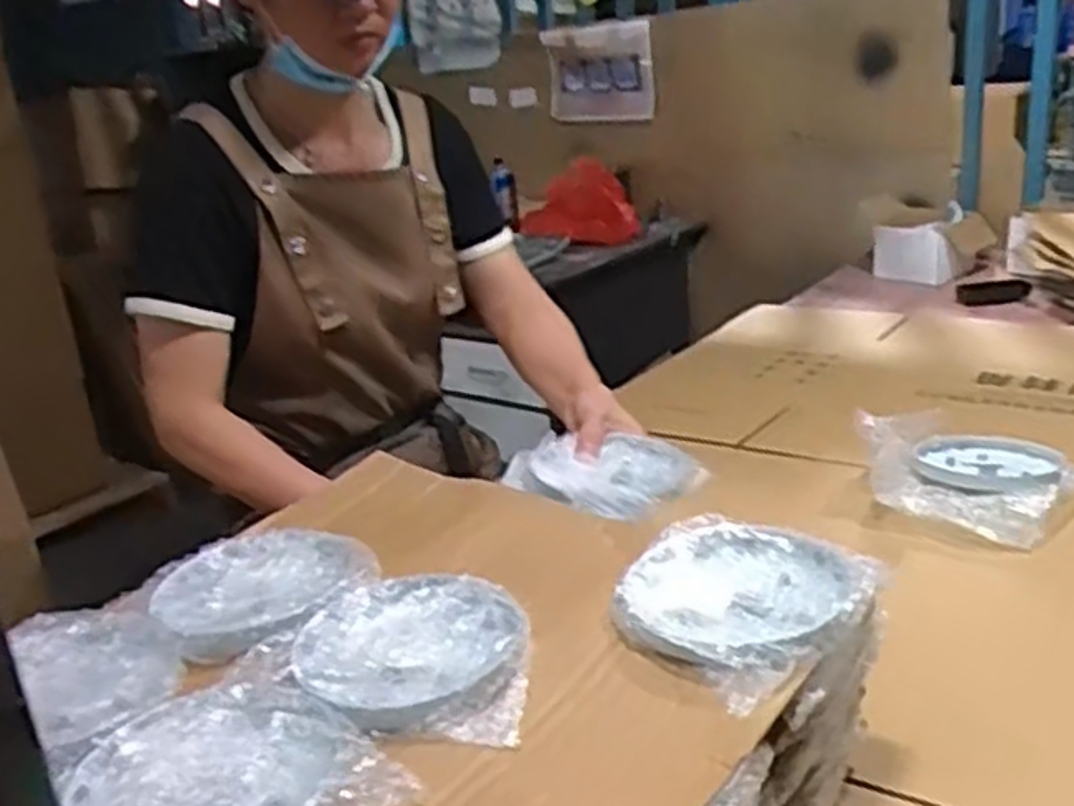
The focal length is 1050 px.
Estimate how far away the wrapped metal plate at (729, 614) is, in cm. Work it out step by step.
Opposite edges: (657, 537), (833, 652)
Real size ≈ 13.0 cm
Size in the image = sqrt((833 - 657)^2 + (652 - 537)^2) = 210 px
Distance = focal length * real size / size in the image = 1050 * 13.0 / 210 = 65.0 cm
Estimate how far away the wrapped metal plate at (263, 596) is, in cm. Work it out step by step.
Opposite edges: (180, 651), (363, 543)
Real size ≈ 14.5 cm
Size in the image = sqrt((363 - 180)^2 + (651 - 543)^2) = 212 px
Distance = focal length * real size / size in the image = 1050 * 14.5 / 212 = 71.8 cm
